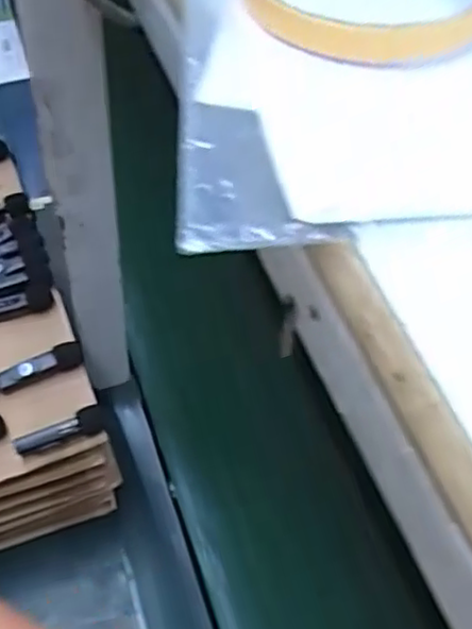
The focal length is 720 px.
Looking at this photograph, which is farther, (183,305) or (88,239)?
(183,305)

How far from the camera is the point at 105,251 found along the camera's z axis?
525 mm

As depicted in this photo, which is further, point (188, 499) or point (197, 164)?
point (188, 499)

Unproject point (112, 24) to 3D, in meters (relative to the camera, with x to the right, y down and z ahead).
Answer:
(-0.065, -0.151, 0.379)

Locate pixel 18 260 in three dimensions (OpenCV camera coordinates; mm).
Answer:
(-176, -43, 577)

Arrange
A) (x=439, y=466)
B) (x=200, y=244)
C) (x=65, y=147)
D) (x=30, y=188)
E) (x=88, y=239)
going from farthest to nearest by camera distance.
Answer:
(x=30, y=188) > (x=88, y=239) > (x=65, y=147) > (x=200, y=244) > (x=439, y=466)

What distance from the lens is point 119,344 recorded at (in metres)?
0.620

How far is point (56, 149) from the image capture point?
1.445ft

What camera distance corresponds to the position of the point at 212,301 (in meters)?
0.638

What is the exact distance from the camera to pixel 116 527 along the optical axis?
0.607 meters

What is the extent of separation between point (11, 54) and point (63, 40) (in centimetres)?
68.2

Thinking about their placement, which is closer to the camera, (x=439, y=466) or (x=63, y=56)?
(x=439, y=466)

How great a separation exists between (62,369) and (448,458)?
420 millimetres

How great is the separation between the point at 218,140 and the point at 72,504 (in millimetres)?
431

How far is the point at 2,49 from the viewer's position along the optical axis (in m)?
1.001

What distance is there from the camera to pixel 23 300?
1.837 feet

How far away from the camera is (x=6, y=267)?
0.574 m

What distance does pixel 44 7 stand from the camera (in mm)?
370

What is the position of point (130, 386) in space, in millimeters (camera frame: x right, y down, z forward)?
(-98, 67, 664)

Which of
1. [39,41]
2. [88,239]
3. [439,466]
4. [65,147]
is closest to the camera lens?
[439,466]

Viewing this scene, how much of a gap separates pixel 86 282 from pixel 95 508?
18.5 cm

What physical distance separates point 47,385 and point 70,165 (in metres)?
0.168

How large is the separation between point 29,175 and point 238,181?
2.569 ft
